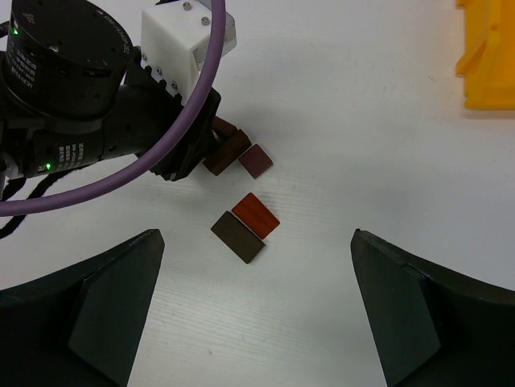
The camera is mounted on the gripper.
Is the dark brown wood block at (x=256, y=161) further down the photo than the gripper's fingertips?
No
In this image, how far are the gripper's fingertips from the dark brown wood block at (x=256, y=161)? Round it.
About 9 inches
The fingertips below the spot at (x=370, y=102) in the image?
Yes
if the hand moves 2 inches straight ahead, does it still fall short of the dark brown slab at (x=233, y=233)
Yes
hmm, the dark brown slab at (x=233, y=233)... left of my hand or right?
Left
